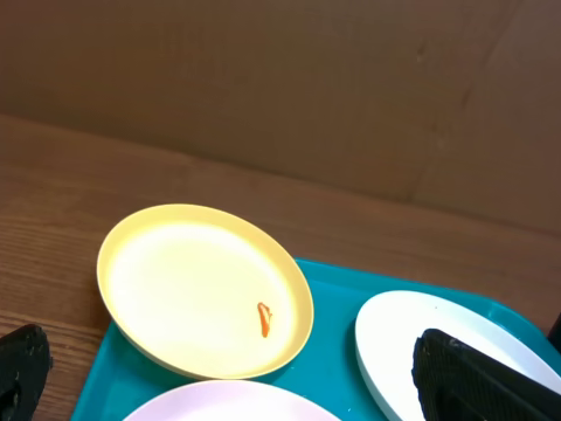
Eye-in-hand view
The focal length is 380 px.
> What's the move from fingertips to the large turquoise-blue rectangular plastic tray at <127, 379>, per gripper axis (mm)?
The move is 71 mm left, 145 mm down and 110 mm forward.
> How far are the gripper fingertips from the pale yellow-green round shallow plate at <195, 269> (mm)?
The pale yellow-green round shallow plate at <195, 269> is 258 mm away.
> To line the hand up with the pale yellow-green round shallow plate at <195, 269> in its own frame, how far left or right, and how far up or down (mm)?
The alignment correction needed for the pale yellow-green round shallow plate at <195, 269> in gripper coordinates is 33 mm left and 130 mm down.
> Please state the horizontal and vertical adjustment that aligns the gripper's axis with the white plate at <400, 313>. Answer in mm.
The in-plane displacement from the gripper axis to the white plate at <400, 313> amounts to 161 mm right and 175 mm down.
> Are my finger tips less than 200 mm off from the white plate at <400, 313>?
No
